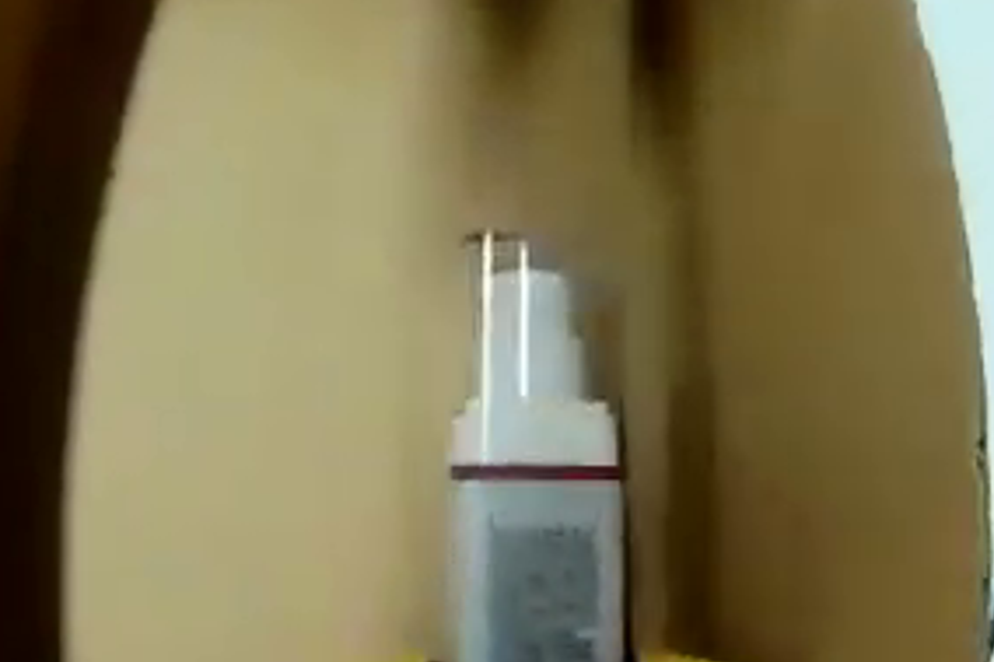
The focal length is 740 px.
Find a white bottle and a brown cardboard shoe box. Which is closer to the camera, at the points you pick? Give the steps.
White bottle: at (533, 443), depth ≈ 11.0 cm
Brown cardboard shoe box: at (54, 271), depth ≈ 13.2 cm
Compare the depths: 11.0 < 13.2
Closer to the camera: white bottle
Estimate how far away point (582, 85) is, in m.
0.159
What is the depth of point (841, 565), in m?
0.084
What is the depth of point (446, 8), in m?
0.159
